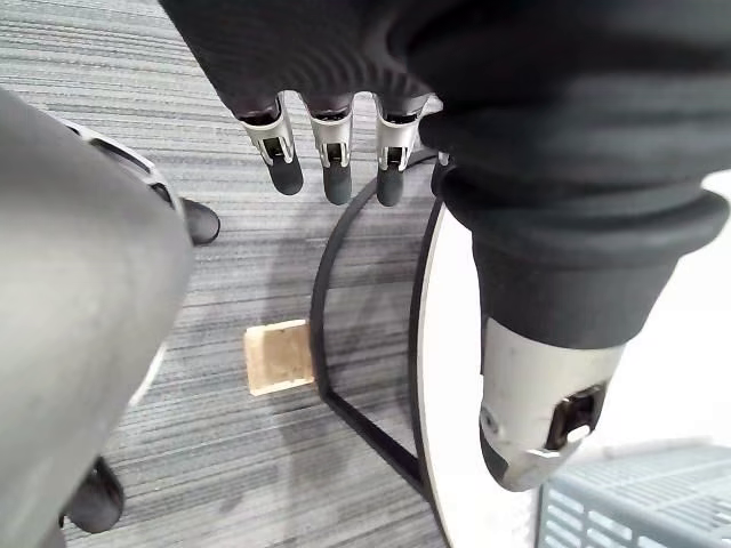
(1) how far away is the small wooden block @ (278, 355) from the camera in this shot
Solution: Depth: 571 millimeters.
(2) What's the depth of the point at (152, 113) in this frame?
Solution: About 517 millimeters.
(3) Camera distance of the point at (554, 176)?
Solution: Somewhere near 50 millimeters.
